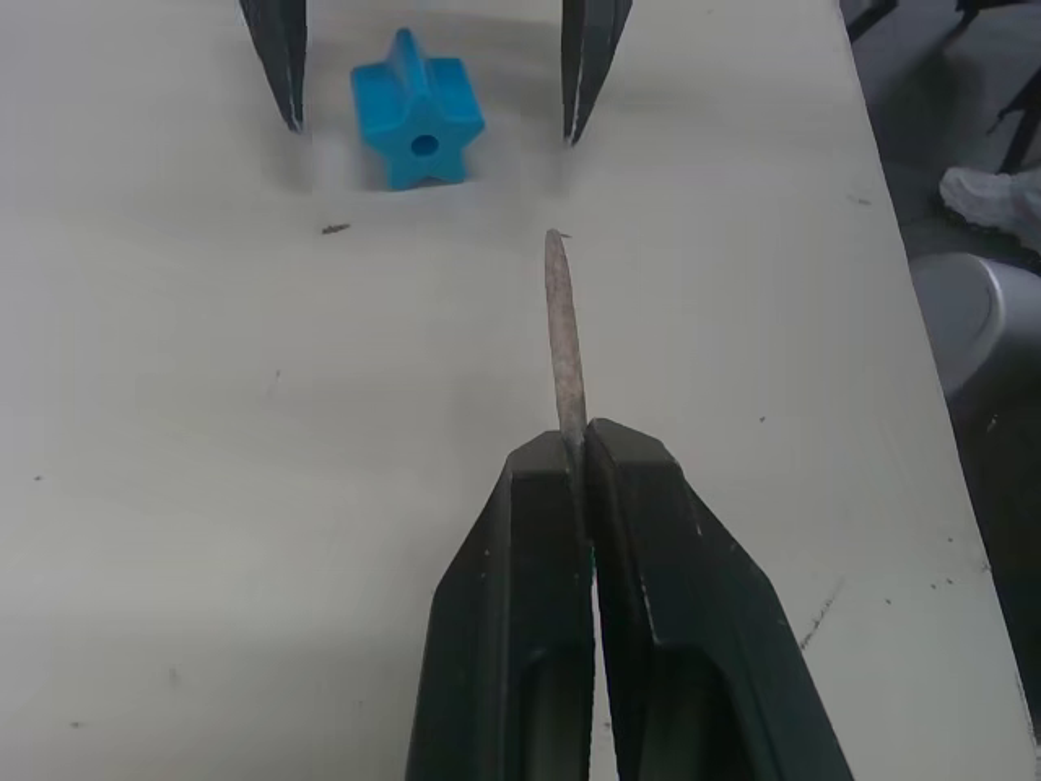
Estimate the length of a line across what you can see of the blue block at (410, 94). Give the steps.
True span ≈ 3.6 cm
Endpoints: (392, 46), (442, 179)
Span in the image = √((442 - 392)² + (179 - 46)²) = 142 px
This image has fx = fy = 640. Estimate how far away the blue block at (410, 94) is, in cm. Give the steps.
Distance from the camera = focal length · true span / span in the image = 640 · 3.6 / 142 = 16.2 cm
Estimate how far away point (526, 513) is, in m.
0.071
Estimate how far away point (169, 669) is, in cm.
11.5
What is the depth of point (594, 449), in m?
0.088
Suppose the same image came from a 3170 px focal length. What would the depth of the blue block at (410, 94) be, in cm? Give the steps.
Distance from the camera = focal length · true span / span in the image = 3170 · 3.6 / 142 = 80.4 cm
